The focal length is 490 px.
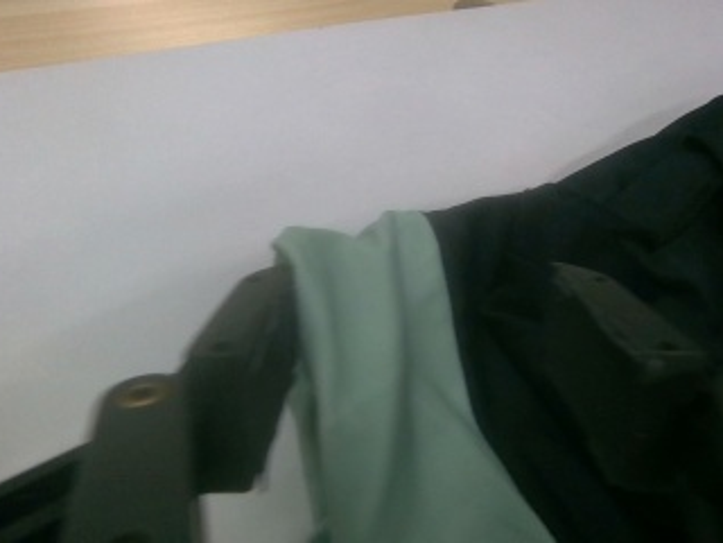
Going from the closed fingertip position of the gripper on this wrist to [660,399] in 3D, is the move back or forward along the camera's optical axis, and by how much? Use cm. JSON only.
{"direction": "back", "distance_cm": 4.5}

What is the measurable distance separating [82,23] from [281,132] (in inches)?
6.08

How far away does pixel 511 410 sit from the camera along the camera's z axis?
0.166 metres

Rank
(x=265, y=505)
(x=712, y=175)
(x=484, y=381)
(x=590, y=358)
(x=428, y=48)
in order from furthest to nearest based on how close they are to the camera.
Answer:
(x=428, y=48) > (x=712, y=175) > (x=484, y=381) > (x=265, y=505) > (x=590, y=358)

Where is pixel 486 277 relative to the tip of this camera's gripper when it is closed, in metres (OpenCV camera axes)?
(0.038, -0.005, 0.083)

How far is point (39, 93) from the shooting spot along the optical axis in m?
0.215

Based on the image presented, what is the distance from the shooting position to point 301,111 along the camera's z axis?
23.7 cm

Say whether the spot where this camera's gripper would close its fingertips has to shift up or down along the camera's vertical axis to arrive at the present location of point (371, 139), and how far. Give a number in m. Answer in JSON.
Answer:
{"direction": "up", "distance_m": 0.071}

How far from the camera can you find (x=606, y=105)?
28.5 centimetres

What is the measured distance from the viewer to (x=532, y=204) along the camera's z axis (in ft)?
0.699

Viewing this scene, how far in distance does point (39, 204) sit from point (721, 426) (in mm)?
211

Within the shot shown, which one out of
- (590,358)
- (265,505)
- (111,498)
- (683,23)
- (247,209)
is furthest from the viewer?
(683,23)

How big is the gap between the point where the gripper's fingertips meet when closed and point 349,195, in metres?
0.108

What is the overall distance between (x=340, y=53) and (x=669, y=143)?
17.5cm

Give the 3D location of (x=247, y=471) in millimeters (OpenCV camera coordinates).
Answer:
(-17, 30, 73)

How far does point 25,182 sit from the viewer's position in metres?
0.189

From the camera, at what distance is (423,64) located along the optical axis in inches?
10.86

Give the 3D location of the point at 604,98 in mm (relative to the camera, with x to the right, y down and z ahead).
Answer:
(145, -104, 289)

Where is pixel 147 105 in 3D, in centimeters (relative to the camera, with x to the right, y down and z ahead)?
(-9.6, -7.5, 22.2)

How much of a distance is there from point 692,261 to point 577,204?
2.16 inches

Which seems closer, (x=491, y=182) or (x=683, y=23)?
(x=491, y=182)

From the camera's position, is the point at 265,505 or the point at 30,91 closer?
the point at 265,505

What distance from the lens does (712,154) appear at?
0.225 metres

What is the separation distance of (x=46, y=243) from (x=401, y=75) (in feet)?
0.618

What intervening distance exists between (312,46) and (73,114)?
0.125m

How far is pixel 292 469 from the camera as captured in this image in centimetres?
13.8
